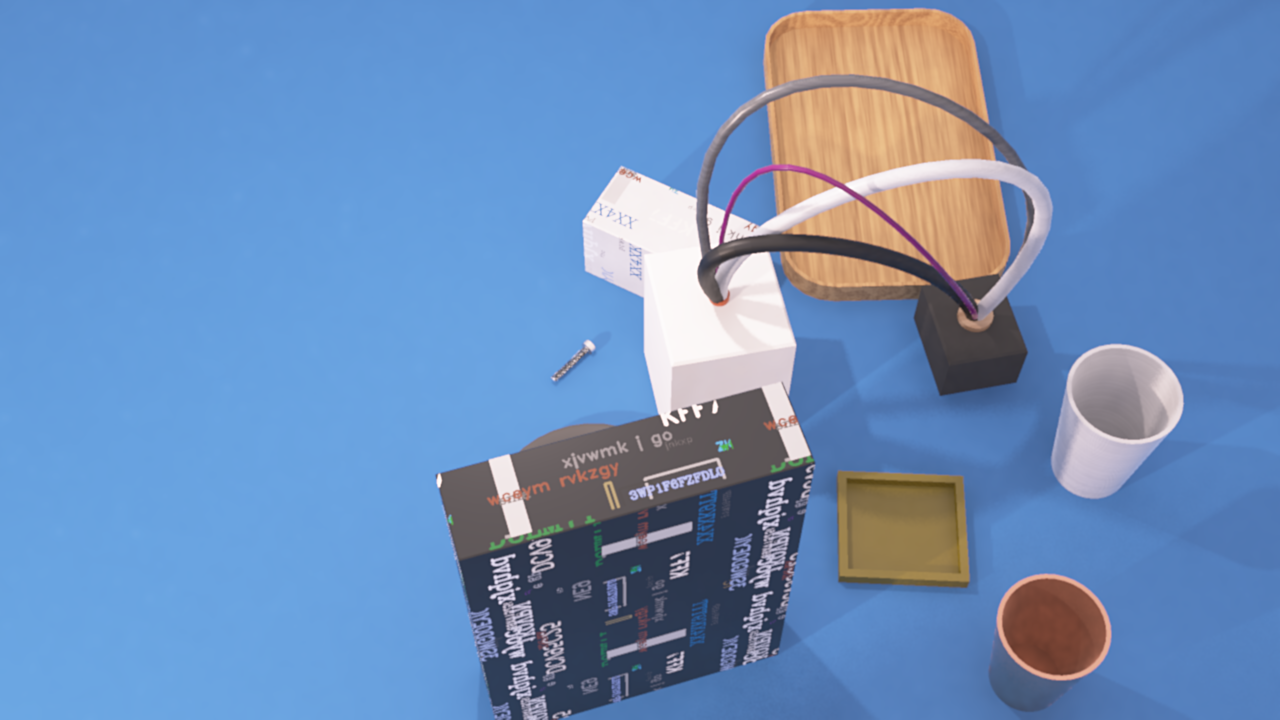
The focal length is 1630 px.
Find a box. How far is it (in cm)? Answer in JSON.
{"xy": [631, 553], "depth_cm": 96.2}
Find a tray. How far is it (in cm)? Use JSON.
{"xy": [902, 529], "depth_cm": 124.0}
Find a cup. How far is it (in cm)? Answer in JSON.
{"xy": [1046, 641], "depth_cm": 117.9}
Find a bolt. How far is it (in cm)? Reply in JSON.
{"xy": [574, 360], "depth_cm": 131.3}
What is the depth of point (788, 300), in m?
1.352
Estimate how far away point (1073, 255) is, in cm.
137.5
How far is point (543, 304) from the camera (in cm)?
135.1
